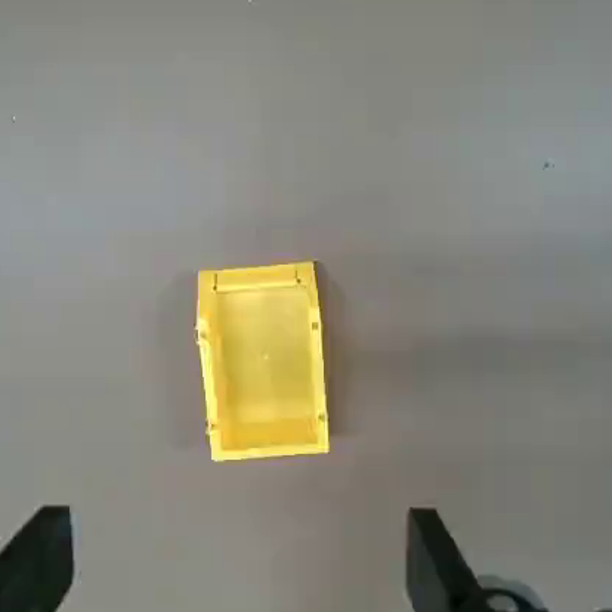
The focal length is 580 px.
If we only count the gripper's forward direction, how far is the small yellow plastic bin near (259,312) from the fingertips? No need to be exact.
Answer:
~18 inches
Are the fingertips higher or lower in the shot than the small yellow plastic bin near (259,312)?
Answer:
lower
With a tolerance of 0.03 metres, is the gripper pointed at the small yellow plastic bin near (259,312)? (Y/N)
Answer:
Y
